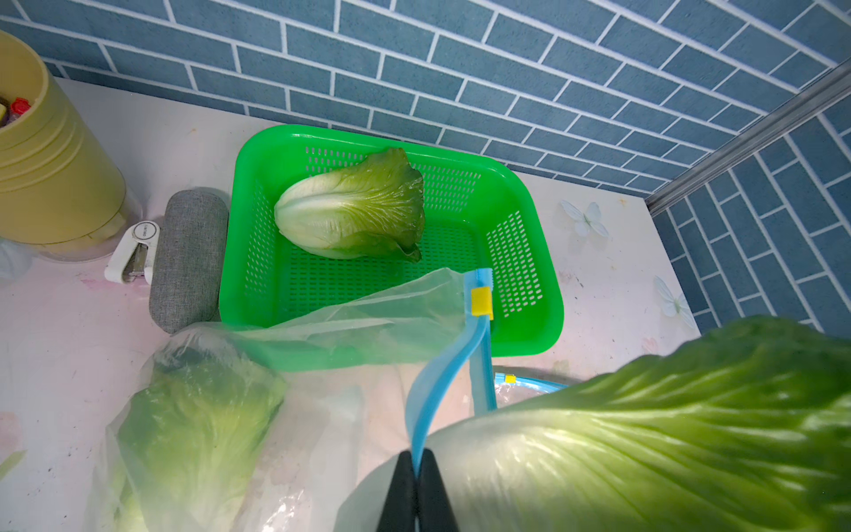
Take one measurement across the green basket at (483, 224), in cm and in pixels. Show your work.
True size ≈ 36.0 cm
Opposite edges: (230, 220), (551, 259)
Size in pixels = √((551 − 230)² + (259 − 220)²) = 323 px
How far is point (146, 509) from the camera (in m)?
0.204
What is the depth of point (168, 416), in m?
0.227
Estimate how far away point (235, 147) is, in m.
0.423
